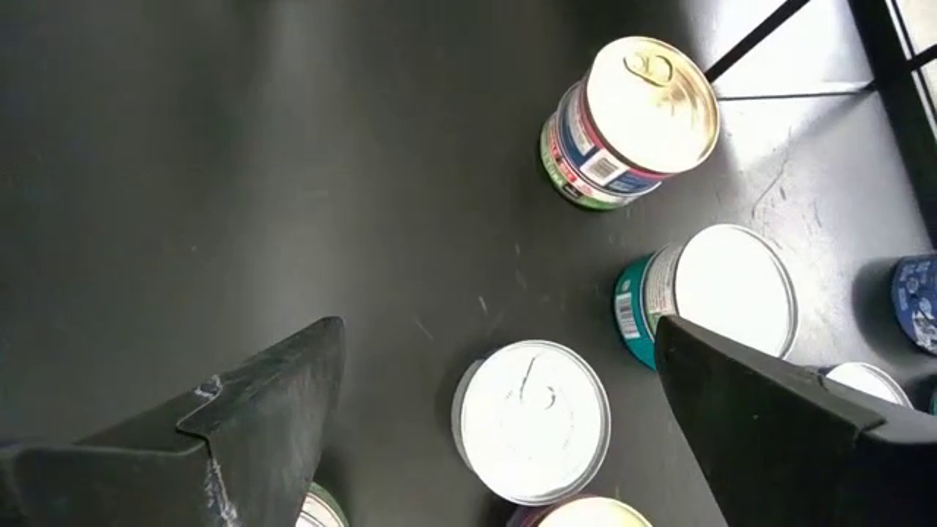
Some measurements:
In the tool frame, the up-or-down offset from the tool line to the can @ <532, 416> is 11.5 cm down.
In the left-right direction, the blue-labelled tin @ <915, 270> is displaced from the claw by 33.6 cm right.
The axial distance from the jaws to the blue-labelled tin @ <915, 270> is 24.6 cm.
To bring the tool in line with the can @ <532, 416>, nudge it right.
The along-axis distance from the fingertips to the can @ <532, 416> works out to 11.7 cm.
